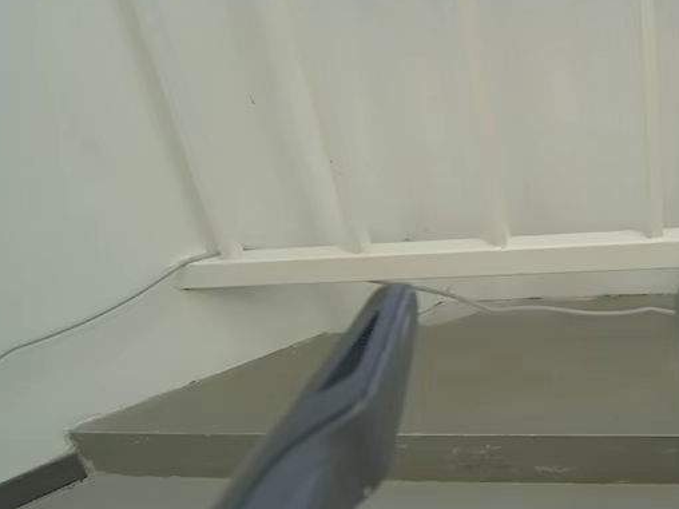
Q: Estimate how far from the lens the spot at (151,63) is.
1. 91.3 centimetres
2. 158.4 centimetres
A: 1. 91.3 centimetres
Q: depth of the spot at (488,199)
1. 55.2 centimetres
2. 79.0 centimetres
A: 2. 79.0 centimetres
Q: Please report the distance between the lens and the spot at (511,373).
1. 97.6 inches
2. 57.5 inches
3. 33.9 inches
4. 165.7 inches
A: 3. 33.9 inches
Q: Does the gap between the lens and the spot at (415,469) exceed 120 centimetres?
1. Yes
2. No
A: 2. No
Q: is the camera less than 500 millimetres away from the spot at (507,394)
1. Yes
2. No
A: 2. No
